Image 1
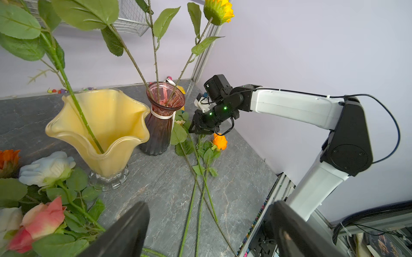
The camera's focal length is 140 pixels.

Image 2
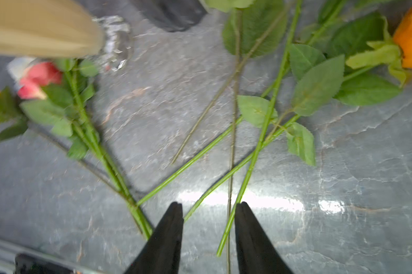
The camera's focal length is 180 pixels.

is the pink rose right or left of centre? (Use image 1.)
Left

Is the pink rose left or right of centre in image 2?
Left

